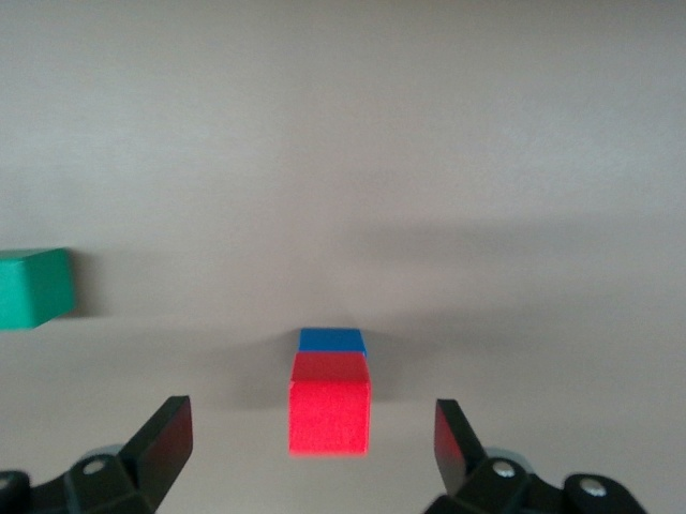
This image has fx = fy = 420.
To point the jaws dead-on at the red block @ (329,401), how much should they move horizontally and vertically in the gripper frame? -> 0.001 metres to the right, 0.043 metres down.
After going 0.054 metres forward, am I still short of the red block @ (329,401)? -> Yes.
